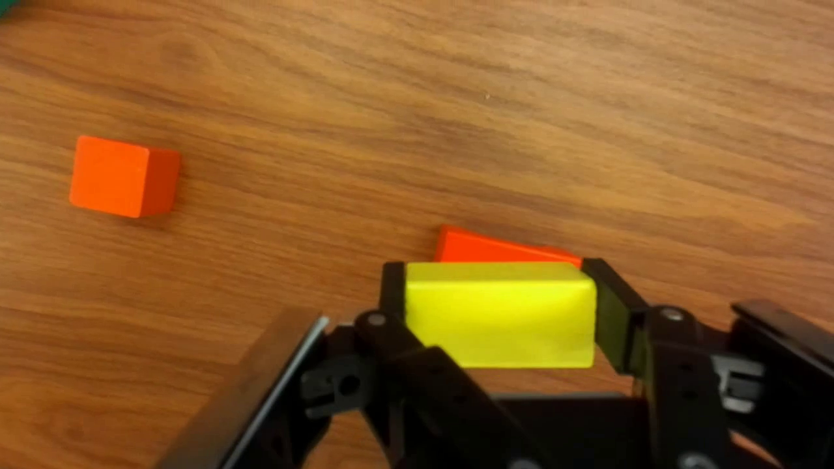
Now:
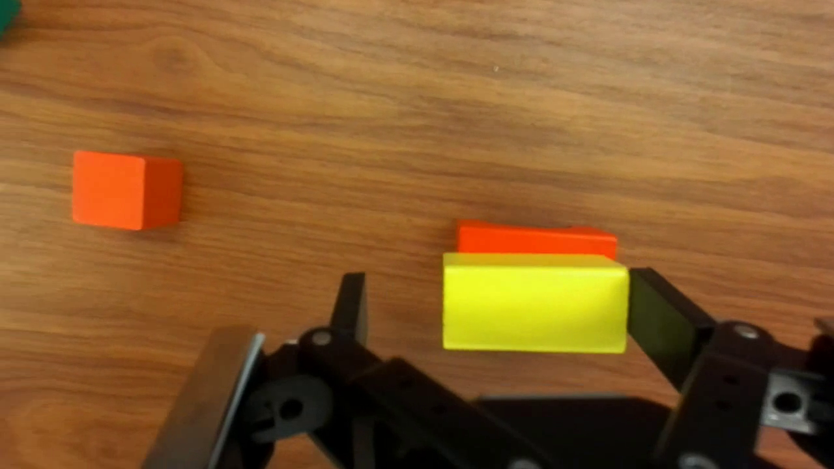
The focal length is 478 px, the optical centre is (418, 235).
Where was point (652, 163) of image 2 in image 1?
[617, 195]
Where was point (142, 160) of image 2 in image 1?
[146, 150]
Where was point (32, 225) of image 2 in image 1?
[18, 201]
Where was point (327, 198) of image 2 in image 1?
[319, 201]
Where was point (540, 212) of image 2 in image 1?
[516, 231]
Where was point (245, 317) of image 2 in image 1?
[228, 309]
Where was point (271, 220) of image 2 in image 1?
[263, 217]
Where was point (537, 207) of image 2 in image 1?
[514, 226]
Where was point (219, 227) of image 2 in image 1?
[211, 219]
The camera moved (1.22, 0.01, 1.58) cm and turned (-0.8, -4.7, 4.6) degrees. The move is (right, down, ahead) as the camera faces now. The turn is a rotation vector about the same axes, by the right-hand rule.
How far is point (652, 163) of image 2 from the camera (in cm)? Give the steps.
In image 1: (617, 195)
Lens distortion: small
Corrected for the turn = (617, 195) rotated by (0.8, 4.7, -4.6) degrees = (661, 169)
Parallax in x = 661 - 652 = 9 px, too small to triangulate
Depth by eye: about 21.3 cm
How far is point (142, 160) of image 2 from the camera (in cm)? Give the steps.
In image 1: (146, 150)
Lens distortion: small
Corrected for the turn = (146, 150) rotated by (0.8, 4.7, -4.6) degrees = (189, 167)
Parallax in x = 189 - 142 = 47 px
Pixels from centre = 189 - 418 = -229 px
Depth = (focal length * move right - pixels from centre * move ahead) / parallax = (478 * 1.22 - (-229) * 1.58) / 47 = (583.16 - (-361.82)) / 47 = 944.98 / 47 = 20.1 cm
